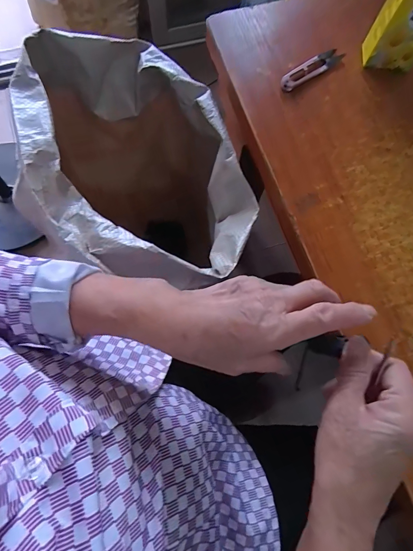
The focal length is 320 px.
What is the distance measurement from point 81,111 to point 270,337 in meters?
0.521

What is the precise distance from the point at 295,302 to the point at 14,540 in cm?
22.0

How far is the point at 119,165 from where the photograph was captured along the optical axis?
708 mm

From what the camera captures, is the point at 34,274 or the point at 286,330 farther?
the point at 34,274

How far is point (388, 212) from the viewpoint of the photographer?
0.372 metres

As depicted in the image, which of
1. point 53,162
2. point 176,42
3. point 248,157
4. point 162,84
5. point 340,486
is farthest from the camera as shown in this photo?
point 176,42

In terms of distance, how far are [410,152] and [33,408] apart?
47.7 cm

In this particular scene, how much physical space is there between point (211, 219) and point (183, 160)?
0.255 m

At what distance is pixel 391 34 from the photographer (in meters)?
0.384

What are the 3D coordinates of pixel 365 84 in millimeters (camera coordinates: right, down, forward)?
(211, -253, 427)

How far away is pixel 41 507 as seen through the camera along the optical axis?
7.37 inches

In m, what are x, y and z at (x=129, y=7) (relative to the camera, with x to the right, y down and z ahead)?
(-0.236, -0.821, 0.985)

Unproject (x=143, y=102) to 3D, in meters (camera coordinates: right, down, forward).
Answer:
(-0.100, -0.276, 0.513)

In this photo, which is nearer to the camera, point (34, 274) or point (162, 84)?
point (34, 274)

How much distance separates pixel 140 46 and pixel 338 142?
1.056ft

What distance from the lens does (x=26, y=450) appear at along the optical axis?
8.01 inches

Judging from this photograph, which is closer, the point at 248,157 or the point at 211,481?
the point at 211,481

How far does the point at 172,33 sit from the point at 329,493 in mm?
1312

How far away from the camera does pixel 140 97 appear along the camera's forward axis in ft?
1.647

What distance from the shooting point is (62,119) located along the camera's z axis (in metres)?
0.559

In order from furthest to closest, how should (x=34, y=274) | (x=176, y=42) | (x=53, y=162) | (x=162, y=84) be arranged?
(x=176, y=42) → (x=162, y=84) → (x=53, y=162) → (x=34, y=274)

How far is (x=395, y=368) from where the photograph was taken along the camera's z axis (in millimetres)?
237

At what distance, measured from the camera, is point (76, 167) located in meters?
0.697
